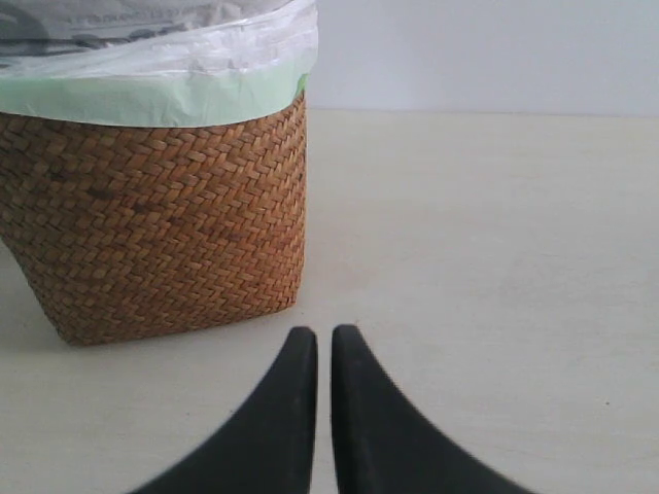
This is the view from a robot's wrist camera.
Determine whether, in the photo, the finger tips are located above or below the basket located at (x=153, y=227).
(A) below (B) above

(A)

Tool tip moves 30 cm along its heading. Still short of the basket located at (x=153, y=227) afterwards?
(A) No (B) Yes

(A)

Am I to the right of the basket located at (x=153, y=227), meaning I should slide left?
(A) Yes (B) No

(A)

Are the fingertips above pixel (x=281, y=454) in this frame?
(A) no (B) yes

(B)

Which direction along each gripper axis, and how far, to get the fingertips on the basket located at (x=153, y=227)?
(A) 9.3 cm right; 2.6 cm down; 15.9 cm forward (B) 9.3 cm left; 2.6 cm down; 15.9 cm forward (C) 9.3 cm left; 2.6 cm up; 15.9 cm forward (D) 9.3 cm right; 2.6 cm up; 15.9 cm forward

(B)

